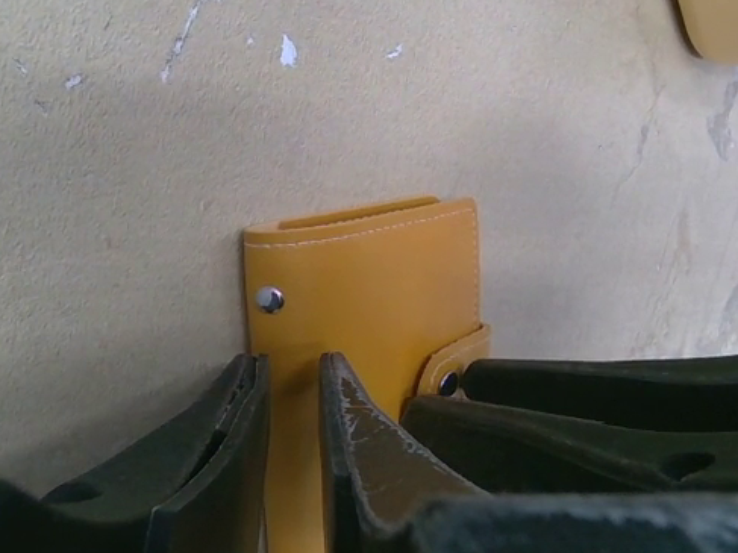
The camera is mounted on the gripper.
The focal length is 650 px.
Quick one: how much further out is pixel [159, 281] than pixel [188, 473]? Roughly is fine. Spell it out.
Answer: Six centimetres
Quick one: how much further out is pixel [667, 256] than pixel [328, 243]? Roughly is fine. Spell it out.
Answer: Sixteen centimetres
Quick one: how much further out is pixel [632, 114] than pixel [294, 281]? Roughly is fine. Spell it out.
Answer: Twelve centimetres
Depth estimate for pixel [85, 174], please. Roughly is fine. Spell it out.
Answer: Thirteen centimetres
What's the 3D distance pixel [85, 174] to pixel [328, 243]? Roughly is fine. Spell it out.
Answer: Six centimetres
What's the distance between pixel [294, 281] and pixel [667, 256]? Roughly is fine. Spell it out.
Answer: Twenty-three centimetres
